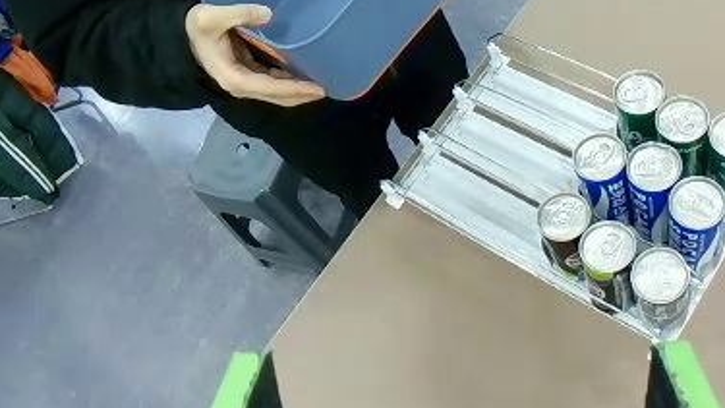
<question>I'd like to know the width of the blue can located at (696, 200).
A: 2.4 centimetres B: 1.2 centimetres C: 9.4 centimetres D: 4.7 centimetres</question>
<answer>D</answer>
